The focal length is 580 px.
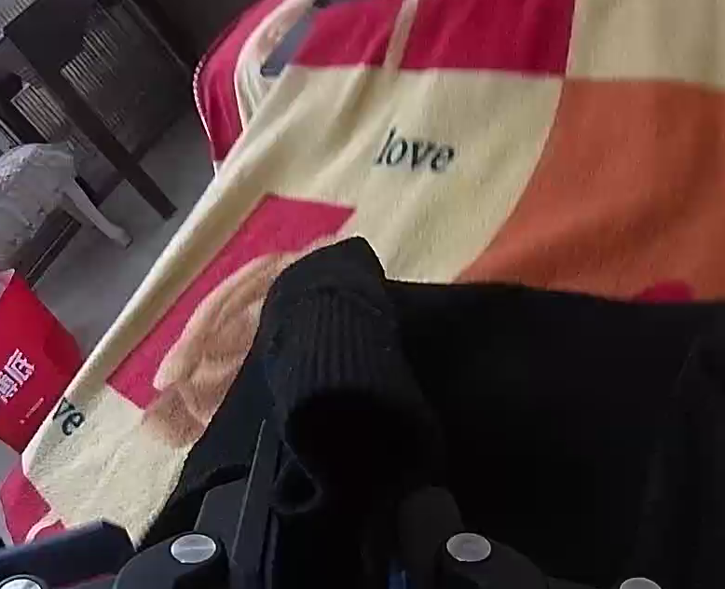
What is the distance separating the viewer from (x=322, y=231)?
314mm

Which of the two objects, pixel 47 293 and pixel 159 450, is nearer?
pixel 159 450

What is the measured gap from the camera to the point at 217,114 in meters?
0.69

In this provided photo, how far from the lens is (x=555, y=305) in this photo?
0.18 metres

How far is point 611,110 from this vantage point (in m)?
0.24

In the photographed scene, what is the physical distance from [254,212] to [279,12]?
0.41 m

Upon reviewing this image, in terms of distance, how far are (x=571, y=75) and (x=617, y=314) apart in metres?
0.15

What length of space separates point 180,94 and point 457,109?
2467mm

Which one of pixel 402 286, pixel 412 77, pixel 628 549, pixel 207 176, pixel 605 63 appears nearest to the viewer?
pixel 628 549

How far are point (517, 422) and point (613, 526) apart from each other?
1.71 inches

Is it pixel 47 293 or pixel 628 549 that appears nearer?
pixel 628 549

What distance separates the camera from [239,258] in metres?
0.34

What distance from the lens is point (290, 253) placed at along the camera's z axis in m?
0.32

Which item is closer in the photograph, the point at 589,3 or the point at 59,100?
the point at 589,3

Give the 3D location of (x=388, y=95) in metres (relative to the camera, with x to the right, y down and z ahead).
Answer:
(0.017, -0.124, 0.344)

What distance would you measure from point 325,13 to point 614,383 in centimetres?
36.7

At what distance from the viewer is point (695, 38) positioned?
0.713 feet

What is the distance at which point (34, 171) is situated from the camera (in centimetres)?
144.0

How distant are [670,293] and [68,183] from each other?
1688 millimetres

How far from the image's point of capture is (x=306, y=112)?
0.38 metres

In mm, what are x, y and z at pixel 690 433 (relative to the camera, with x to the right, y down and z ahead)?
(88, 37, 132)

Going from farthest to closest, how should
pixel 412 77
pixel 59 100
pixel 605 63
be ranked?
1. pixel 59 100
2. pixel 412 77
3. pixel 605 63

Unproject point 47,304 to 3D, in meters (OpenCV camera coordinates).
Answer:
(-1.088, 0.036, 1.780)
